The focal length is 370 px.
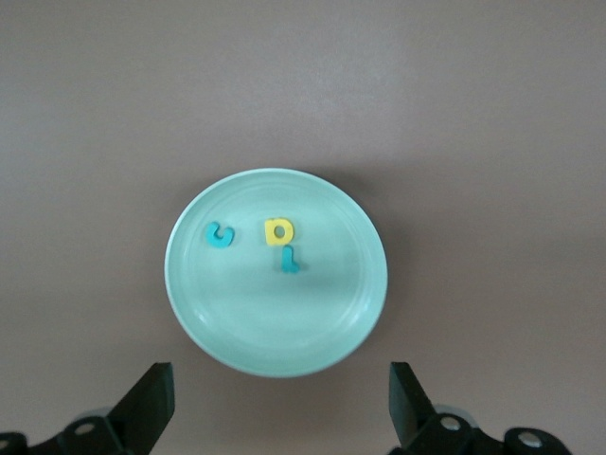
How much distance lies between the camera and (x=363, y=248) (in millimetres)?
325

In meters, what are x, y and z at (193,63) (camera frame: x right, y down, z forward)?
(-0.094, -0.140, 0.304)

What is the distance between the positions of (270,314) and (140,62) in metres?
0.248

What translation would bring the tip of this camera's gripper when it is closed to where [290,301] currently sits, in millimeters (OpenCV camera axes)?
(-4, 4, 181)

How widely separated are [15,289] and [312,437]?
34.1 cm

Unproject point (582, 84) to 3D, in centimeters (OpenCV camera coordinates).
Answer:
(23.0, -12.2, 30.3)

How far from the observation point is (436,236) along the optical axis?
0.339m

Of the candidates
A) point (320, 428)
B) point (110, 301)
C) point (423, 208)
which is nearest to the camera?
point (423, 208)

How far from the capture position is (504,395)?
0.380m

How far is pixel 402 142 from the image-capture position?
31.8cm

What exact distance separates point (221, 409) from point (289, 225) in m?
0.218

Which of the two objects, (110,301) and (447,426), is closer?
(447,426)

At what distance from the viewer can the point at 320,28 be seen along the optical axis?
0.970 ft

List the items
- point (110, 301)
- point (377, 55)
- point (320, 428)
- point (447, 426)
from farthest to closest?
point (320, 428) → point (110, 301) → point (377, 55) → point (447, 426)

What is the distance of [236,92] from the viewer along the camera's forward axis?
0.310 metres

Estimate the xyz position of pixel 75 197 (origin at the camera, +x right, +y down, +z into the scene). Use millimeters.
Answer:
(-212, -31, 335)

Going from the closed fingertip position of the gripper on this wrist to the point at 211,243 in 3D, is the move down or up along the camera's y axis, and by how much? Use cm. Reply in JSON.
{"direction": "up", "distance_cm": 5.2}

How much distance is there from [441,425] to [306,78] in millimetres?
275

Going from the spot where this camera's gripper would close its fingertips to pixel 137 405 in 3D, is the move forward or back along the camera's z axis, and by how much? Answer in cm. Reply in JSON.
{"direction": "back", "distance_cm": 4.7}

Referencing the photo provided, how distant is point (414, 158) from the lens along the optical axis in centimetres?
32.1

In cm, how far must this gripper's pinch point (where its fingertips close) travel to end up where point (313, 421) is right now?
26.8

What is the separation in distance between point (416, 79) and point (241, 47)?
147 millimetres

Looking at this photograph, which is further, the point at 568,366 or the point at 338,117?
the point at 568,366

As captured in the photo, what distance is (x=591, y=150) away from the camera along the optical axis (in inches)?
12.46

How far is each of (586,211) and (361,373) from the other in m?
0.261

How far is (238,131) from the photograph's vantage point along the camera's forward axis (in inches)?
12.50

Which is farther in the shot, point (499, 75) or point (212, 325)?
point (212, 325)
